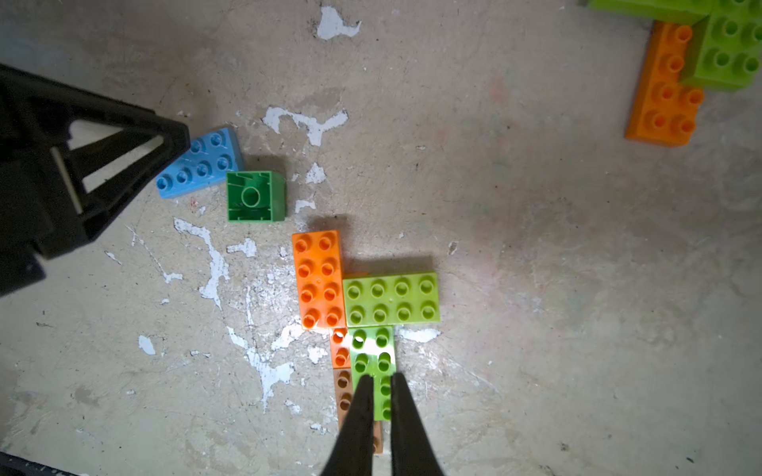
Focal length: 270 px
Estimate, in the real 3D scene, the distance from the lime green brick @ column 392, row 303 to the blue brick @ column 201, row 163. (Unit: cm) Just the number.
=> 16.2
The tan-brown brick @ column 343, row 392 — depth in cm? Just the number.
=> 19.9
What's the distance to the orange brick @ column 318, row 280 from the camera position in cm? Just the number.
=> 18.3
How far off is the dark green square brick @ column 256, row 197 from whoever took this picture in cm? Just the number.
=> 18.6
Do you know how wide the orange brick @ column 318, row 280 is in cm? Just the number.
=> 3.2
